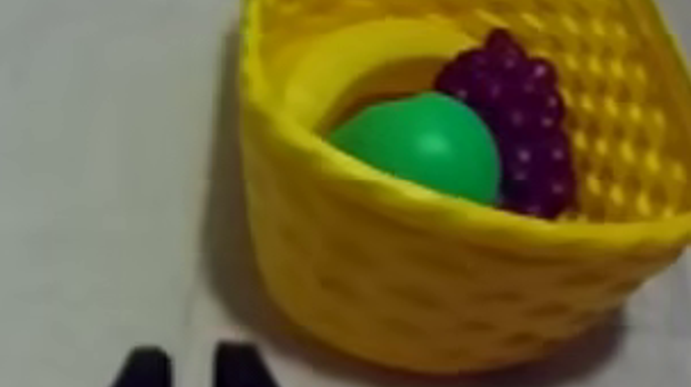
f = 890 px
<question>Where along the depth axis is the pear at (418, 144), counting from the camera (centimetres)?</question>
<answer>32.9</answer>
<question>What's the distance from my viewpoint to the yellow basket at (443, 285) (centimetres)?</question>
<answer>26.5</answer>
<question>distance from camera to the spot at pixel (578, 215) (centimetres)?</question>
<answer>37.6</answer>
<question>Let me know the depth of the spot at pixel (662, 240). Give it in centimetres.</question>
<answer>26.0</answer>
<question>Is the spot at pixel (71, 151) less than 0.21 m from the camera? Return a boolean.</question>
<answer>false</answer>
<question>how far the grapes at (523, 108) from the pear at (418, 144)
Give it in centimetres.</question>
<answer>6.8</answer>
